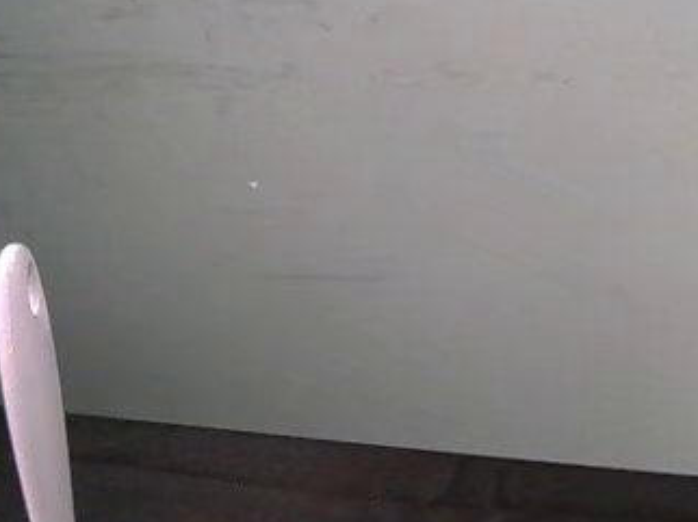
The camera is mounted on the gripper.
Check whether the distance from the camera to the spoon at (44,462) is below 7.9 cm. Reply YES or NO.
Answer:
NO
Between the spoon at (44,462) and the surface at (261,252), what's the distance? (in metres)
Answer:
0.623 m
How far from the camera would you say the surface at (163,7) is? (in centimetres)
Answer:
74.3 cm
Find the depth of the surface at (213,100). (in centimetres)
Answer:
76.5 cm
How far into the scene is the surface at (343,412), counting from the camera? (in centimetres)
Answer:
86.6 cm
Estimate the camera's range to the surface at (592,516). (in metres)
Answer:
0.383 m
